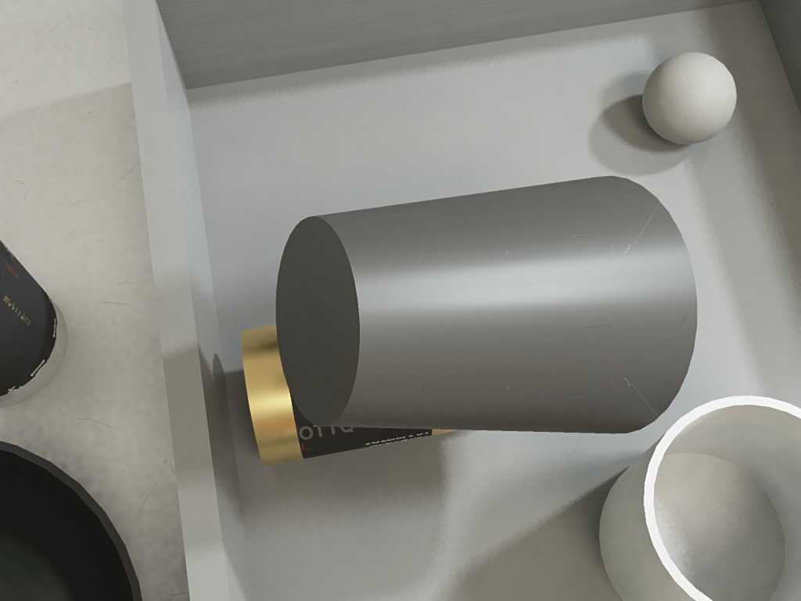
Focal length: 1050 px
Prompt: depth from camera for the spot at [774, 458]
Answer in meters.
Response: approximately 0.390 m

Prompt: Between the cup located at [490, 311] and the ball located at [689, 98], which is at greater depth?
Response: the ball

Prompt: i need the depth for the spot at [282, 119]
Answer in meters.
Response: approximately 0.478 m

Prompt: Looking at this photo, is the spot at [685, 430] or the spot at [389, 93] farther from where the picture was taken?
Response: the spot at [389, 93]

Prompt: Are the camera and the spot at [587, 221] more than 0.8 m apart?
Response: no

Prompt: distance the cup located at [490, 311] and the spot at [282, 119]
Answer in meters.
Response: approximately 0.216 m

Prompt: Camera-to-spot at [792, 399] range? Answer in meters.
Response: approximately 0.434 m

